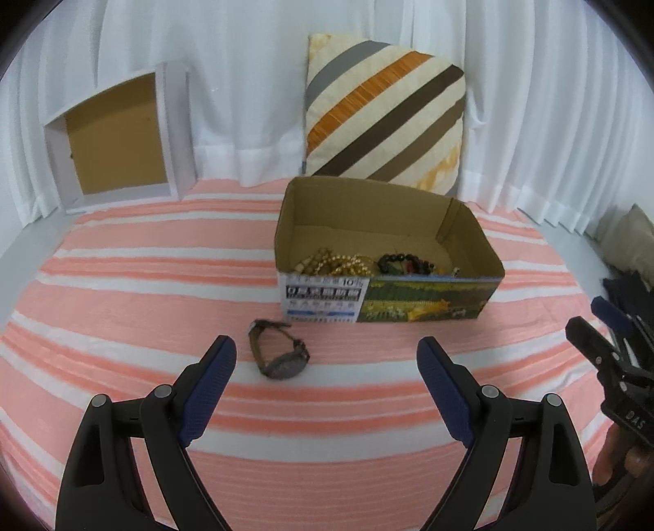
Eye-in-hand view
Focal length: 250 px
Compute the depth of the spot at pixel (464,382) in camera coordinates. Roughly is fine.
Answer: ~7 cm.
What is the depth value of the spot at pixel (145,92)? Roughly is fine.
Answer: ~35 cm.
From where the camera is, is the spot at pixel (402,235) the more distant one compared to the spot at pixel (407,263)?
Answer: Yes.
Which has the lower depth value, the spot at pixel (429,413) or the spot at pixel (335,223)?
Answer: The spot at pixel (429,413).
